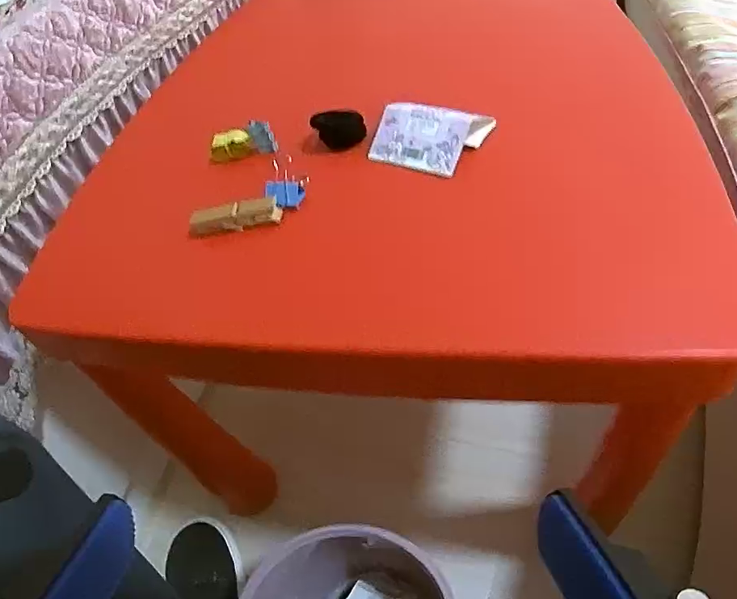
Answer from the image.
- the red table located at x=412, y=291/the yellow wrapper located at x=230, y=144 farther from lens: The yellow wrapper.
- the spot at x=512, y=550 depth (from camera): 56cm.
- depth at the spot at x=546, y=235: 26cm.
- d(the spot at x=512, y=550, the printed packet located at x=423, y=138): 51cm.
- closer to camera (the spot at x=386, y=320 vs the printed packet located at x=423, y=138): The spot at x=386, y=320.
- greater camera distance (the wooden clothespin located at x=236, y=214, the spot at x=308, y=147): The spot at x=308, y=147.
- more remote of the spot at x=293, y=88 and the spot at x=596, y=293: The spot at x=293, y=88.
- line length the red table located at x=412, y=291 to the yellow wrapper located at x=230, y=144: 20cm.
